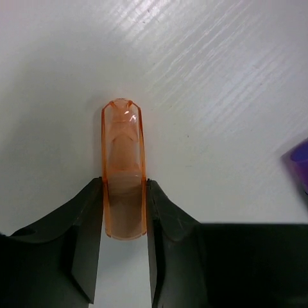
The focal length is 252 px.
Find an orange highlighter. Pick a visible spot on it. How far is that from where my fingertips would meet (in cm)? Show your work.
Where the fingertips would meet: at (123, 185), depth ~ 14.9 cm
Orange highlighter: at (123, 148), depth ~ 13.0 cm
Ahead = object depth - fingertip depth = 13.0 - 14.9 = -1.9 cm
Right of the fingertips ~ 0.1 cm
Down from the fingertips ~ -2.2 cm
Distance = sqrt(ahead**2 + right**2 + down**2) = sqrt((-1.9)**2 + 0.1**2 + (-2.2)**2) = 2.9 cm
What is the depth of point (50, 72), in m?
0.13
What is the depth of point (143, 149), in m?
0.14
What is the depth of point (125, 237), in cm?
14.8
